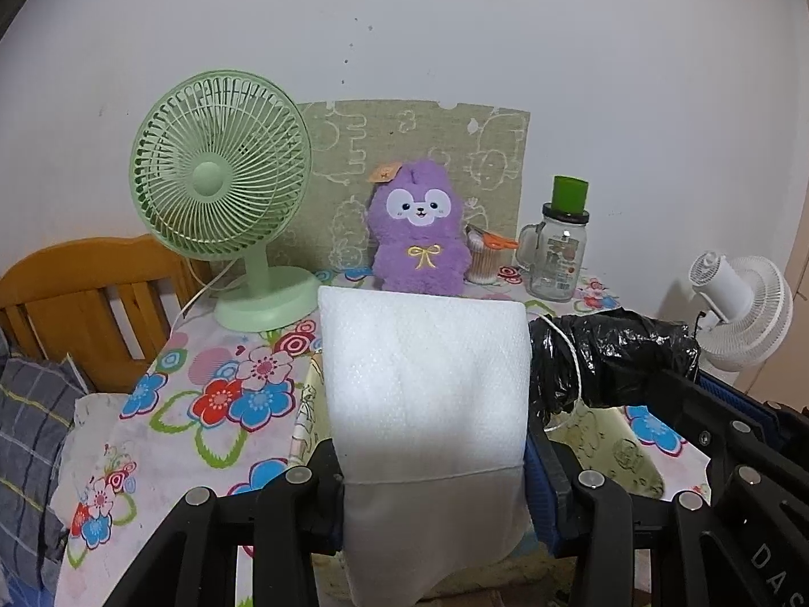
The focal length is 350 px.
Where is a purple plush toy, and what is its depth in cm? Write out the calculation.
Location: (414, 212)
Edge pixels: (373, 233), (461, 225)
Size in pixels = √((461 - 373)² + (233 - 225)²) = 88 px
Actual size ≈ 12.6 cm
Distance from the camera = focal length × actual size / size in pixels = 350 × 12.6 / 88 = 50.1 cm
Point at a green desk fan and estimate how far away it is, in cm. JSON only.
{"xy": [221, 158], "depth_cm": 26.9}
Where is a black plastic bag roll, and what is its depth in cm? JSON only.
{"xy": [620, 346], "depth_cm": 12.5}
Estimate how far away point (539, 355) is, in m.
0.126
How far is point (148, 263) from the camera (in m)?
0.467
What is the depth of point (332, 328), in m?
0.087
